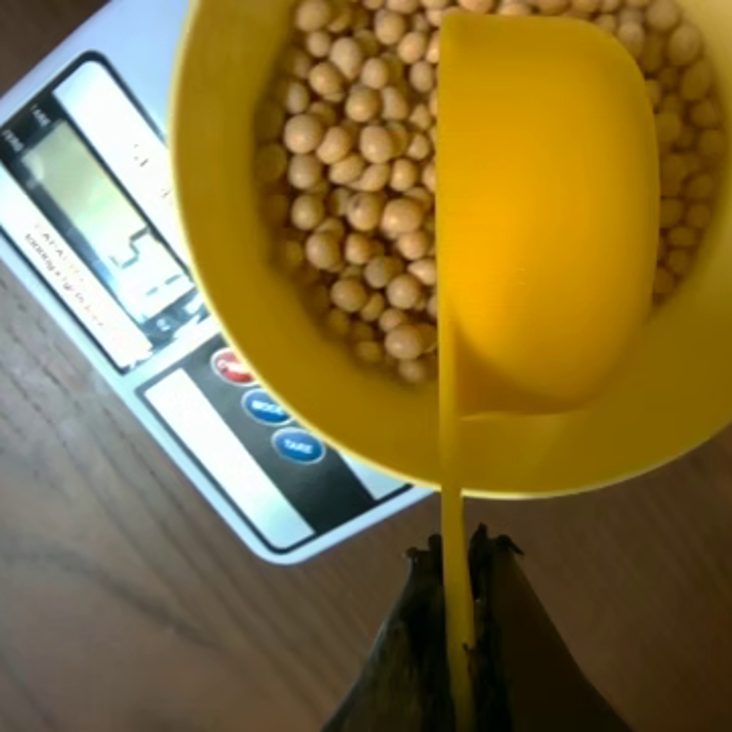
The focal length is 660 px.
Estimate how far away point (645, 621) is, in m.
0.237
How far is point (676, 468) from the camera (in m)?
0.219
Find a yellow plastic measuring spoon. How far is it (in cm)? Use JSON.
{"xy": [545, 141], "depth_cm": 10.6}
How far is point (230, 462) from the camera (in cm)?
19.8
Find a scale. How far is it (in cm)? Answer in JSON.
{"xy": [57, 175], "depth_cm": 17.0}
